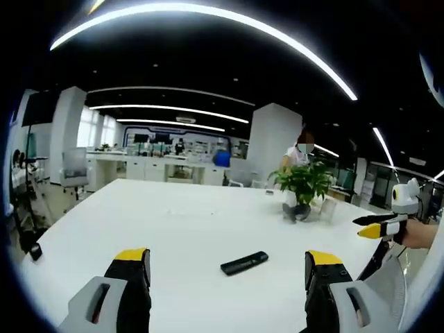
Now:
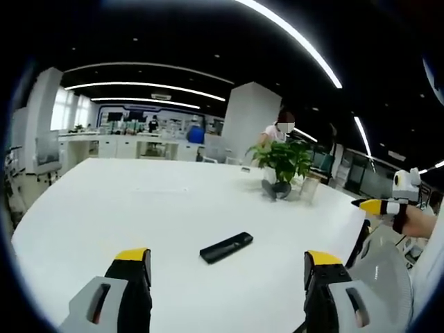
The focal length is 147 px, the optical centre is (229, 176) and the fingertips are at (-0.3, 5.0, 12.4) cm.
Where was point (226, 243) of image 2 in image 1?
[244, 260]
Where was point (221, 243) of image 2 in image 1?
[240, 259]
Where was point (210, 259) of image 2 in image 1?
[229, 272]
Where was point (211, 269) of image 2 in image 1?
[229, 282]
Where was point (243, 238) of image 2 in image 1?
[259, 257]
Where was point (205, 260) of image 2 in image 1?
[225, 273]
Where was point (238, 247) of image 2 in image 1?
[254, 263]
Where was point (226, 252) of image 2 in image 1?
[243, 268]
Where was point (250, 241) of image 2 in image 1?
[265, 259]
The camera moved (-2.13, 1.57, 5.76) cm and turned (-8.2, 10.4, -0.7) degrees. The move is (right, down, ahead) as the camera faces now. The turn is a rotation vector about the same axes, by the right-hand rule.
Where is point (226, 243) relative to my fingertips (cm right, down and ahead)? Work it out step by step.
Match in image 1: (244, 260)
Lens distortion: too large to triangulate
Depth by eye ~ 32.7 cm
Right of the camera ~ -0.7 cm
Down from the camera ~ 15.9 cm
Offset = (right, down, depth) - fingertips = (-0.7, 15.9, 32.7) - (-0.3, 5.0, 12.4) = (-0.4, 10.9, 20.3) cm
Between the fingers? no
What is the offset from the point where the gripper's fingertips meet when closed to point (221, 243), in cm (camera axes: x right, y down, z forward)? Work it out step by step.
Match in image 1: (240, 259)
Lens distortion: too large to triangulate
Depth by eye ~ 32.4 cm
Right of the camera ~ -1.9 cm
Down from the camera ~ 15.7 cm
Offset = (right, down, depth) - fingertips = (-1.9, 15.7, 32.4) - (-0.3, 5.0, 12.4) = (-1.6, 10.7, 20.0) cm
Between the fingers? no
